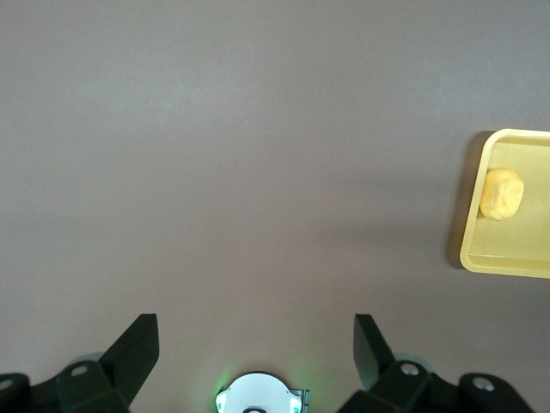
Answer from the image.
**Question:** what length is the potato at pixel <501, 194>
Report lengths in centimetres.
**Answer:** Approx. 9.1 centimetres

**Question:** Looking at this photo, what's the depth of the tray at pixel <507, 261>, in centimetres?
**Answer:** Approx. 62.8 centimetres

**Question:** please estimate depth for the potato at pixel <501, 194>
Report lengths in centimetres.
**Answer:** Approx. 57.0 centimetres

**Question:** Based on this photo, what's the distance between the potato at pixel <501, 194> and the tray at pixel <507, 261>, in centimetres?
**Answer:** Approx. 14.8 centimetres

